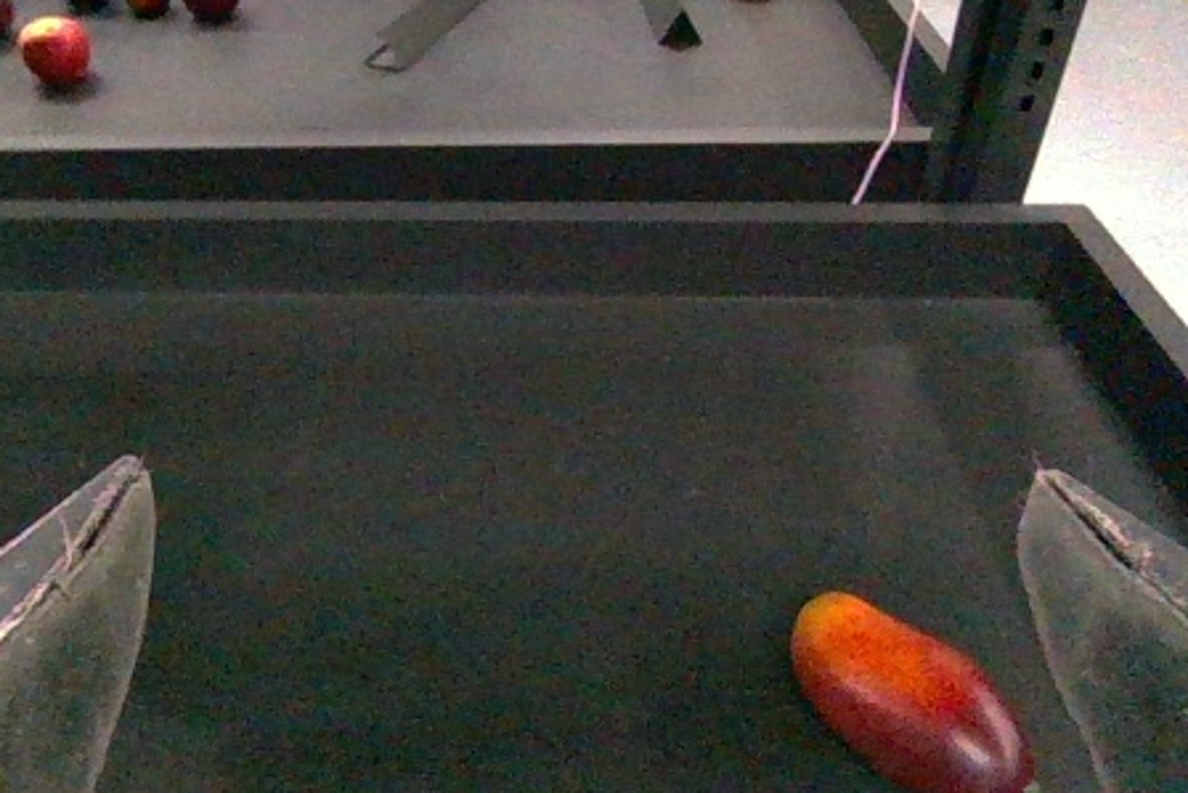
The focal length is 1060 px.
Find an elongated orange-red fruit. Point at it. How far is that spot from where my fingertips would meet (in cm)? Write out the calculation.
Where the fingertips would meet: at (582, 505), depth ≈ 10.0 cm
Elongated orange-red fruit: at (913, 706), depth ≈ 46.8 cm
Ahead = object depth - fingertip depth = 46.8 - 10.0 = 36.8 cm
Right of the fingertips ≈ 17.7 cm
Down from the fingertips ≈ 17.4 cm
Distance = √(ahead² + right² + down²) = √(36.8² + 17.7² + 17.4²) = 44.4 cm
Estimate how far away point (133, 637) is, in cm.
9.5
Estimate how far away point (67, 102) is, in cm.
111.0
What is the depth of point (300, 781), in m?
0.50
